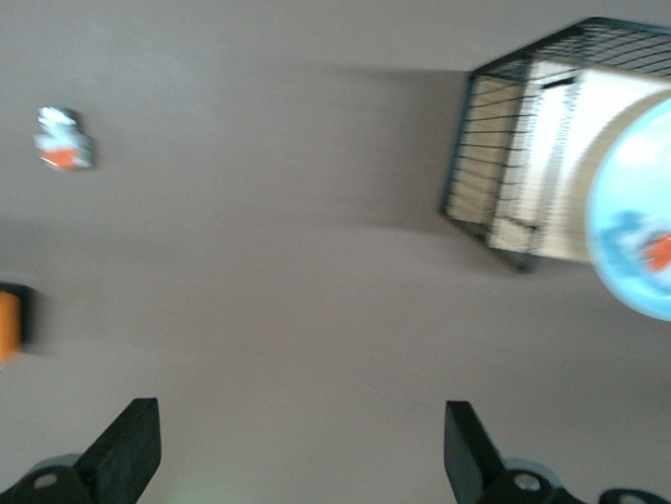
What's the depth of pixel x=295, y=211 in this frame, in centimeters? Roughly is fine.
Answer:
about 55 centimeters
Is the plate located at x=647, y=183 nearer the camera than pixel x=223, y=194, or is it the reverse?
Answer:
the plate located at x=647, y=183
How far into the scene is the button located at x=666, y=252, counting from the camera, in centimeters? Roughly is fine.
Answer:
about 39 centimeters
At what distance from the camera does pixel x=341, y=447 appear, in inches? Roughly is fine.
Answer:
about 24 inches
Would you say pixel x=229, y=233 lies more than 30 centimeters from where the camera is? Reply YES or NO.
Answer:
YES
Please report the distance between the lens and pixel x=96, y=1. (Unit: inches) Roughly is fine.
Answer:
about 20 inches
